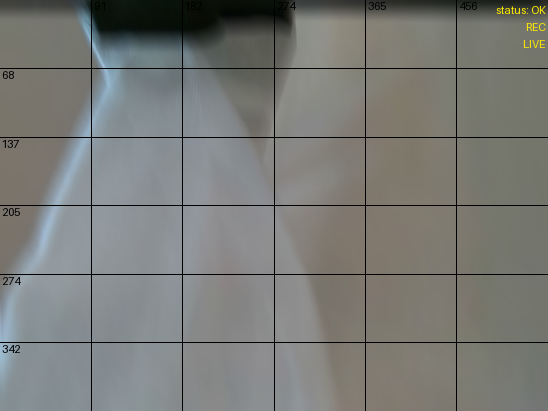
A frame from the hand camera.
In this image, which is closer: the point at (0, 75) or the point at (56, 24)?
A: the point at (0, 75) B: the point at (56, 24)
A
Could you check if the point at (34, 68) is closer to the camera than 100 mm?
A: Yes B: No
B
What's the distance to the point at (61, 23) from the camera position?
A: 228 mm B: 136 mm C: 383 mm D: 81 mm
A
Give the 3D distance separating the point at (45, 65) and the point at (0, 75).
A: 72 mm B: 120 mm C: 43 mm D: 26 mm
D
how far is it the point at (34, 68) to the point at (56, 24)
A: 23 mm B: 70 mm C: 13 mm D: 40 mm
D
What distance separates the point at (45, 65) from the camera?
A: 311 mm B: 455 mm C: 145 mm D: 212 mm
D
